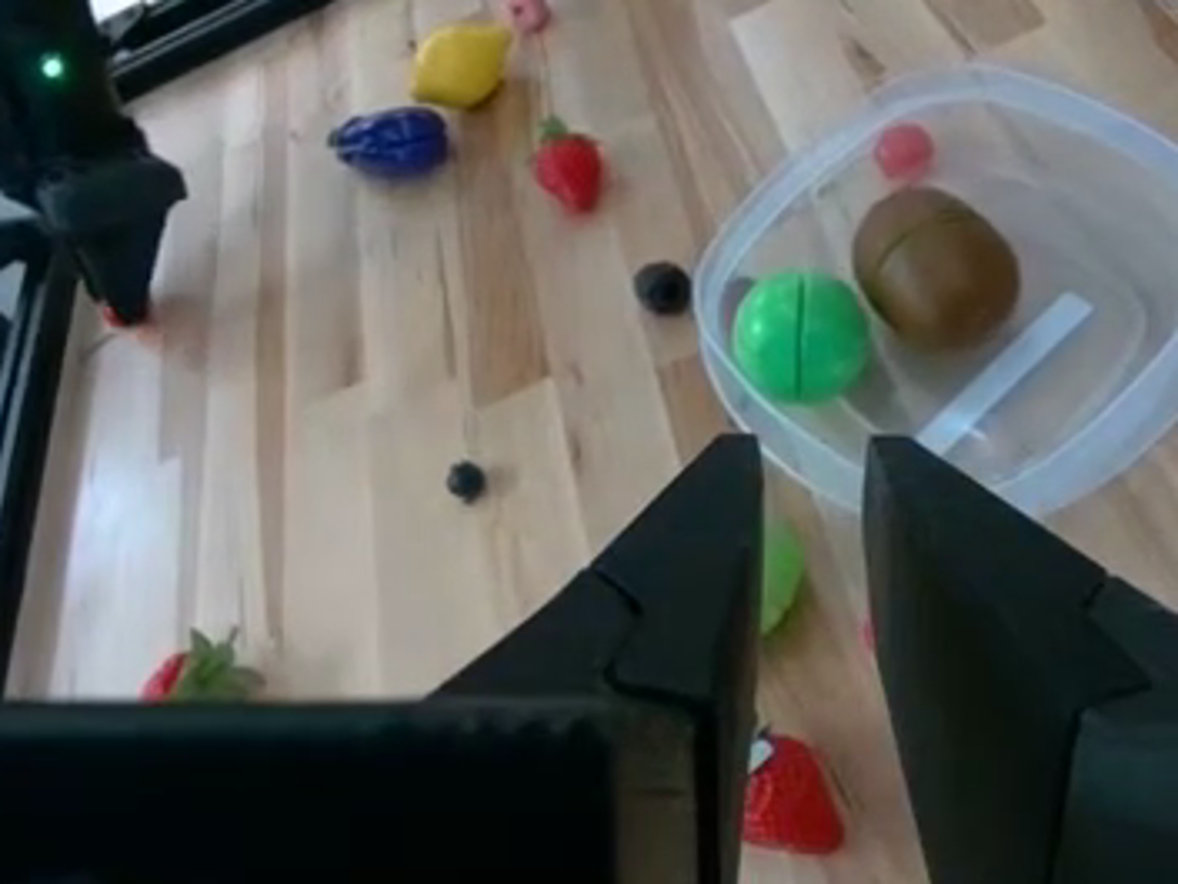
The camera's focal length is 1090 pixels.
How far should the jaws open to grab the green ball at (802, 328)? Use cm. About 4.8 cm
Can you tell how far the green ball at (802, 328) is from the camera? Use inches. About 14.8 in
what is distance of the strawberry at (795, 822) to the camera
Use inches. About 12.3 in
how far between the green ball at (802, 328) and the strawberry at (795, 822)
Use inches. About 6.1 in
